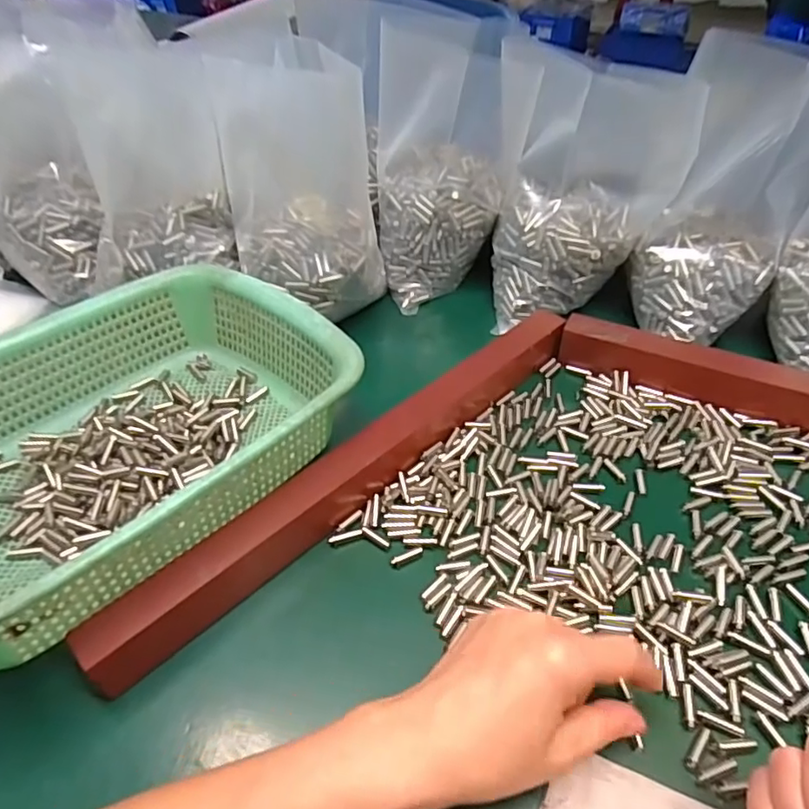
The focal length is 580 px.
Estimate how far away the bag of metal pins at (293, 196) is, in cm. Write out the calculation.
Edges: (286, 36), (336, 321)
True span ≈ 24.3 cm
Span in pixels = √((336 - 286)² + (321 - 36)²) = 289 px
Depth = focal length · true span / span in pixels = 580 · 24.3 / 289 = 48.8 cm
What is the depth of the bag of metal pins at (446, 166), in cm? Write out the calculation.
Edges: (415, 30), (415, 312)
True span ≈ 26.2 cm
Span in pixels = 312 - 30 = 282 px
Depth = focal length · true span / span in pixels = 580 · 26.2 / 282 = 53.9 cm
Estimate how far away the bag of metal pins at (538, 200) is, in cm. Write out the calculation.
Edges: (517, 37), (502, 334)
True span ≈ 25.3 cm
Span in pixels = √((517 - 502)² + (334 - 37)²) = 297 px
Depth = focal length · true span / span in pixels = 580 · 25.3 / 297 = 49.4 cm
